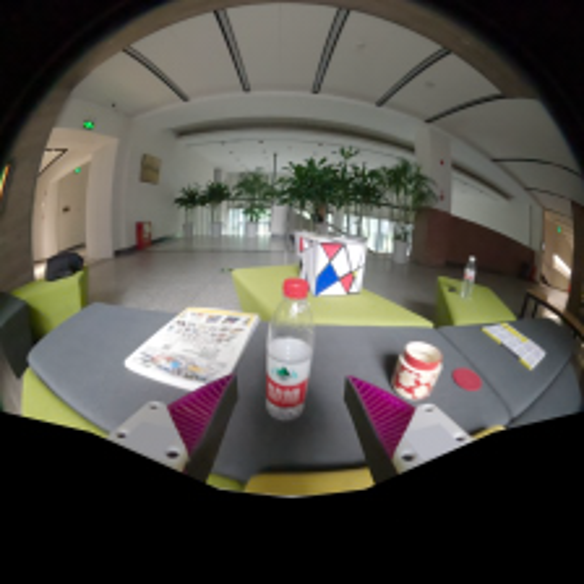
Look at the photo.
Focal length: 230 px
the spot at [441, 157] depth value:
324 cm.
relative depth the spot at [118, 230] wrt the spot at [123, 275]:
103 cm.
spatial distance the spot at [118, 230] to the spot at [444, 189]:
663 cm.
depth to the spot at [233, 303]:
181 cm.
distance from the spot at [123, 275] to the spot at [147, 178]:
299 cm.
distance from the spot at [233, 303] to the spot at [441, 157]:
474 cm.
